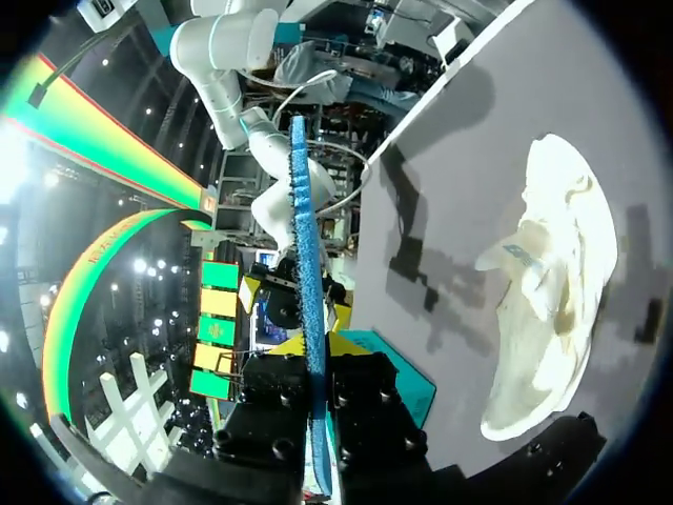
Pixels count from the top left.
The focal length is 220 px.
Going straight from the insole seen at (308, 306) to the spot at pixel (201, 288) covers seven thousand one hundred sixty-nine millimetres.
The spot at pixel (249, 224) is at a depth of two thousand two hundred twenty-seven millimetres.
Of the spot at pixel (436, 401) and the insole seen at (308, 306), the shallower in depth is the insole seen at (308, 306).
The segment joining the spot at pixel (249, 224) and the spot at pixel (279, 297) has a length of two thousand ninety-three millimetres.
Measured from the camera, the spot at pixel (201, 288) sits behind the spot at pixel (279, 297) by five thousand six hundred sixty-one millimetres.
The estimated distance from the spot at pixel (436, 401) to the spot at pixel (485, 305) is two hundred eight millimetres.
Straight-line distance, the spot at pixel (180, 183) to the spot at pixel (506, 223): five thousand four hundred seventy-three millimetres.
